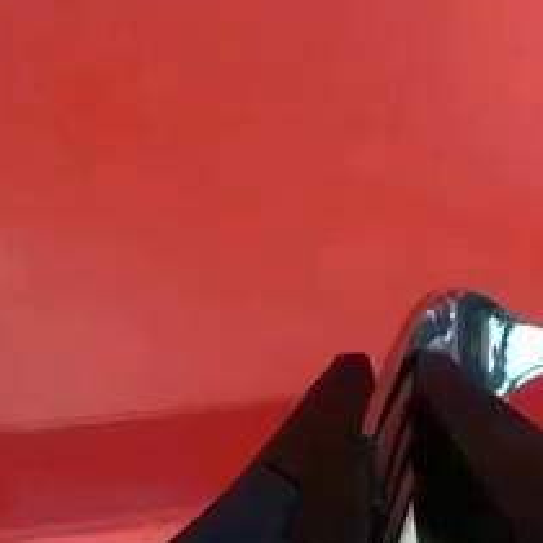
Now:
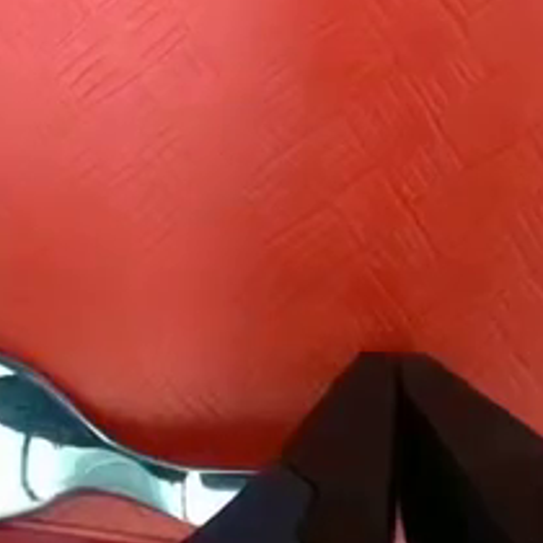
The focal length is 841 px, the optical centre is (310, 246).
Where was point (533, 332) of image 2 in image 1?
[540, 246]
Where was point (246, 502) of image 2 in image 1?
on the gripper
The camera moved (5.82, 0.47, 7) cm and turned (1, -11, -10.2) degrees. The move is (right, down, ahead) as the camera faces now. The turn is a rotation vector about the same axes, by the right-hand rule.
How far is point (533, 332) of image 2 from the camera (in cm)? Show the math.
Same point in image 1: (540, 246)
Lens distortion: small
Corrected for the turn = (540, 246) rotated by (-1, 11, 10.2) degrees = (719, 320)
Shift in x = 719 - 533 = 186 px
Pixels from centre = 719 - 310 = 409 px
Depth = (focal length * move right - pixels from centre * move ahead) / shift = (841 * 5.82 - 409 * 7) / 186 = (4894.62 - 2863) / 186 = 2031.62 / 186 = 10.9 cm
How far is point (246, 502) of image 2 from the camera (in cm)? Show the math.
Same point in image 1: it moves with the camera, so can't triangulate
Estimated depth: about 6.7 cm
